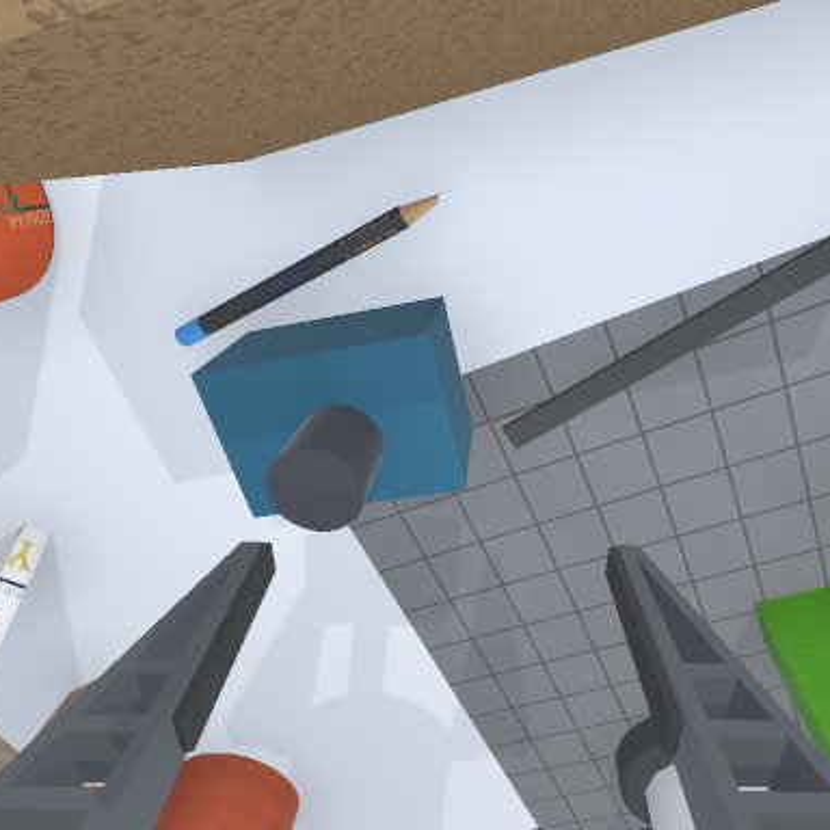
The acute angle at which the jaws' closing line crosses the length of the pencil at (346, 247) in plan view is 28°.
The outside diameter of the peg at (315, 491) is 3 cm.
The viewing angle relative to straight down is 28°.
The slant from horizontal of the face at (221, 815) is 90°.
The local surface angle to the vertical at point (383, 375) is 90°.
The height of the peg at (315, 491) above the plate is 3 cm.
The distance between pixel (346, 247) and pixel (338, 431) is 7 cm.
